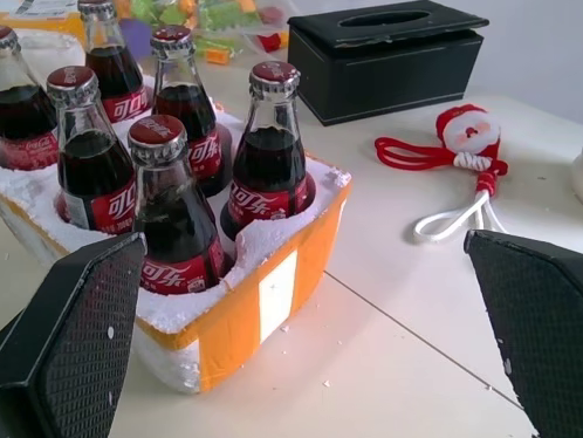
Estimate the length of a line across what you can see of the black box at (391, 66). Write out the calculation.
Real size ~ 13.8 cm
Opposite edges: (383, 6), (397, 110)
Size in pixels = sqrt((397 - 383)**2 + (110 - 6)**2) = 105 px
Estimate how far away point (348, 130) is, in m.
0.550
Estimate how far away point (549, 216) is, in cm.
43.9
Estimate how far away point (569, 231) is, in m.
0.424
